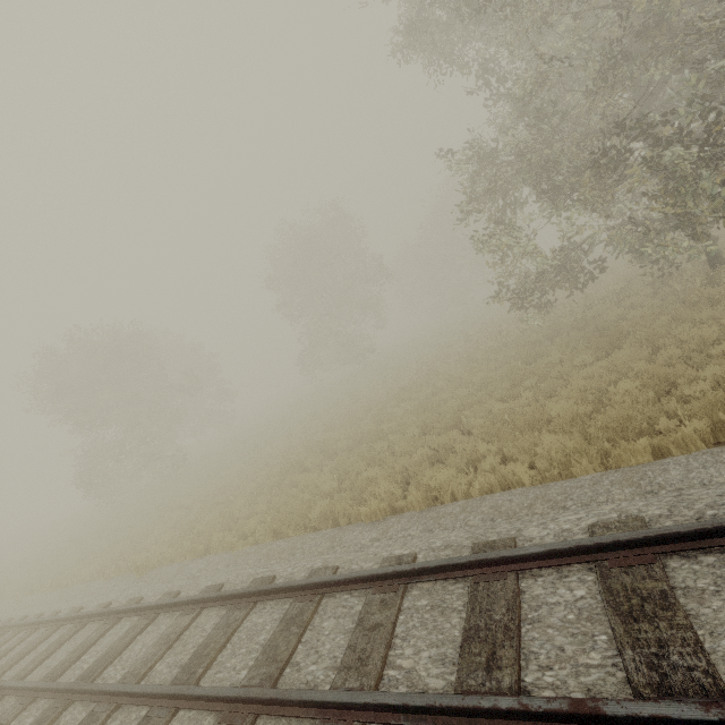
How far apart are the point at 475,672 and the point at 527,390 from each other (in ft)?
25.6

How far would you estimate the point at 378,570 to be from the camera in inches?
191

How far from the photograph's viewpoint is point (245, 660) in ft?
15.7

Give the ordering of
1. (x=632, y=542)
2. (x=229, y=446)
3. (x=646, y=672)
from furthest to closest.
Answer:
(x=229, y=446), (x=632, y=542), (x=646, y=672)

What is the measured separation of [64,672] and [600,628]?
9.04m

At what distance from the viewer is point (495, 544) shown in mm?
4543

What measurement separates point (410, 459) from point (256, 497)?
6.60 meters

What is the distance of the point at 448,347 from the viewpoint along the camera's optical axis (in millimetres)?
22094

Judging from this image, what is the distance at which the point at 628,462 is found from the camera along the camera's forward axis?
527 centimetres

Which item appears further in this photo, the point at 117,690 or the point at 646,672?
the point at 117,690

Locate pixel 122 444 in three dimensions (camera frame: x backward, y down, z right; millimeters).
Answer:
(-22281, 5048, -14727)

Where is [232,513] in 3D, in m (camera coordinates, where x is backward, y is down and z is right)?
(-11.20, 4.67, -4.01)

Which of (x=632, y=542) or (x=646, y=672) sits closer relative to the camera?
(x=646, y=672)

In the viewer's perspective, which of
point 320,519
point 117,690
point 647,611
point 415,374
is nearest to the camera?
point 647,611

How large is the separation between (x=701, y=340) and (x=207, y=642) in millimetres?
11016

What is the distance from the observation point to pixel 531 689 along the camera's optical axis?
9.59ft

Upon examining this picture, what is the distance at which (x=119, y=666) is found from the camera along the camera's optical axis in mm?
6039

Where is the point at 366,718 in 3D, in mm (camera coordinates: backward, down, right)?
(-3240, 3185, 35)

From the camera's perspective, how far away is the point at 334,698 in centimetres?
339

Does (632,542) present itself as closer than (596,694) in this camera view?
No

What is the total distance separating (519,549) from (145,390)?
26.7 meters

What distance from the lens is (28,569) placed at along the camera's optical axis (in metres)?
19.8

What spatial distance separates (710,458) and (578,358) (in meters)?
6.01
